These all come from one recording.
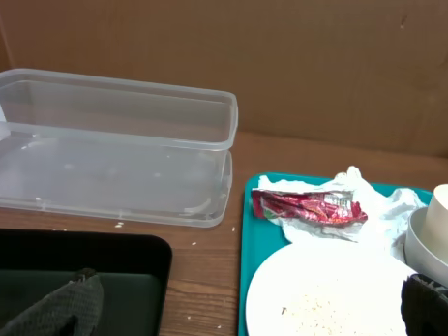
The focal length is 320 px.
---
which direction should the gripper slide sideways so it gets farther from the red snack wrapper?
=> left
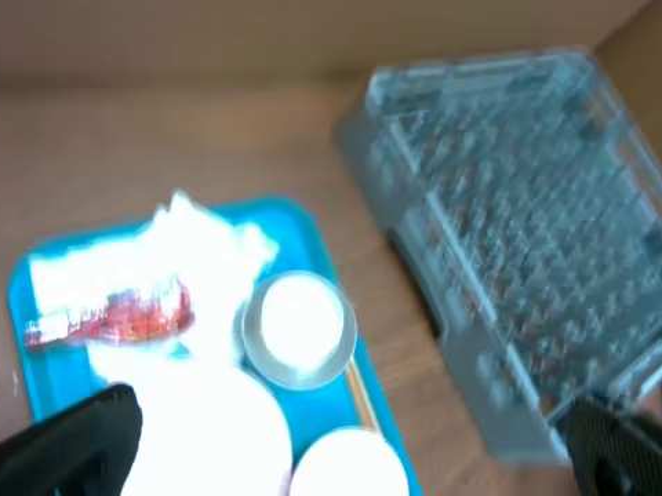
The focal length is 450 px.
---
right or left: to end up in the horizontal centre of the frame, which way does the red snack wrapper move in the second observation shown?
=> right
